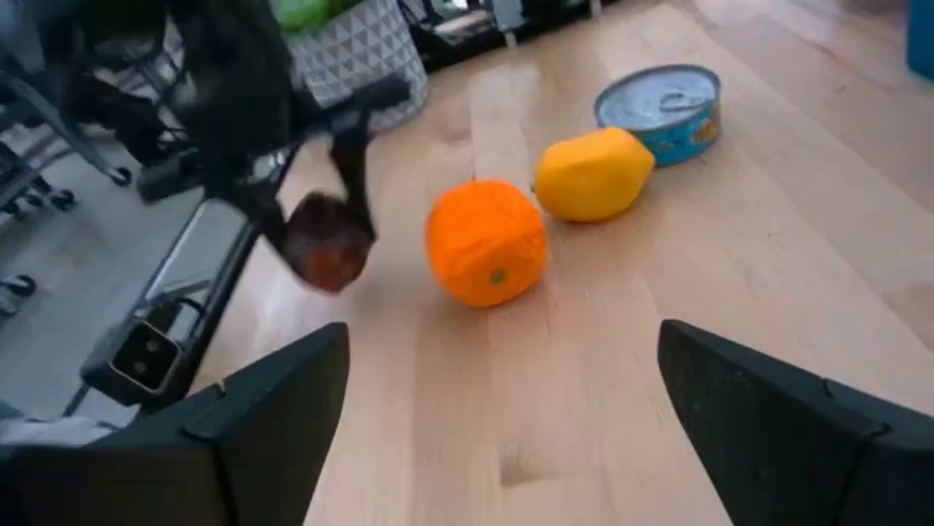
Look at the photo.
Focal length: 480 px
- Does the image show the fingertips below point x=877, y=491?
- No
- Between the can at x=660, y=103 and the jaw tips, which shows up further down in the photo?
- The jaw tips
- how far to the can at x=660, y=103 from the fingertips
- Approx. 289 millimetres
